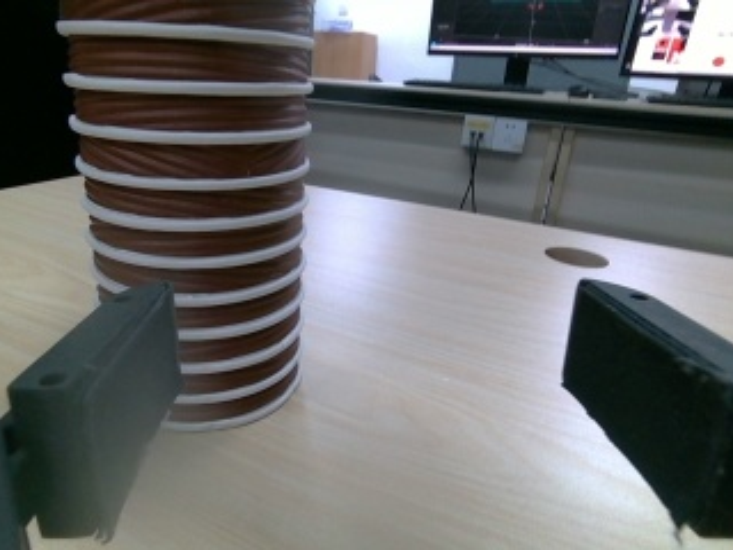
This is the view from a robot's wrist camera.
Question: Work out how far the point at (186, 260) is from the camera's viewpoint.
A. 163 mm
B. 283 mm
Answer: A. 163 mm

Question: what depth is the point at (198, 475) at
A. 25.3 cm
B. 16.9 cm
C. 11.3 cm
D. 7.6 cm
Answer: B. 16.9 cm

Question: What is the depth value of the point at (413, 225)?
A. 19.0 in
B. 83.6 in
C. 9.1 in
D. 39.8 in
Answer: A. 19.0 in

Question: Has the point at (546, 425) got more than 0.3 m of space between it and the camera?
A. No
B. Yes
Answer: A. No

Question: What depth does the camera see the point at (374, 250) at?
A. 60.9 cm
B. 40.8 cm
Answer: B. 40.8 cm

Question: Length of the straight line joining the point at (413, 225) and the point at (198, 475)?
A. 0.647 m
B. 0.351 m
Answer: B. 0.351 m

